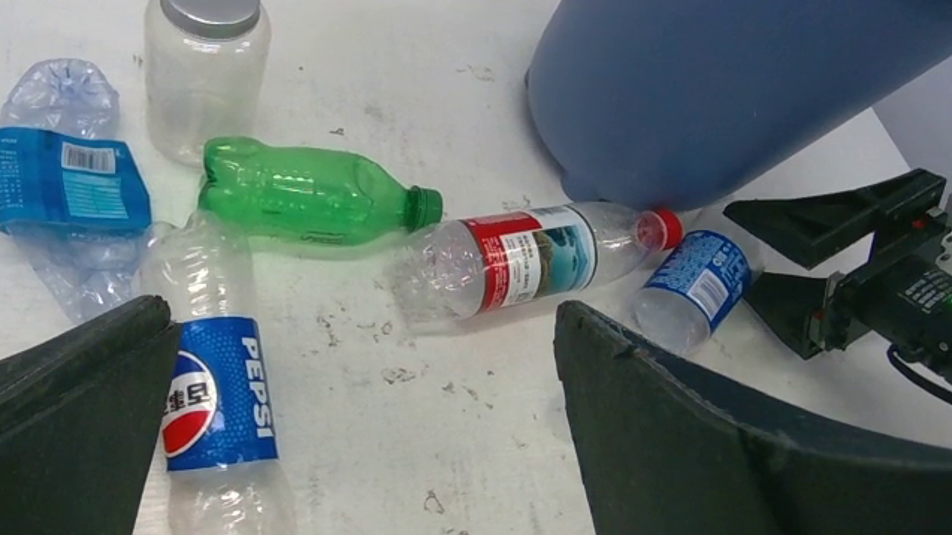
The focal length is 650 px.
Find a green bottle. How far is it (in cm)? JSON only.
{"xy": [301, 193], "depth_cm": 39.9}
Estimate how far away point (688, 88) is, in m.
0.397
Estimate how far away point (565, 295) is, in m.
0.482
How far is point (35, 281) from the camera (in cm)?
37.8
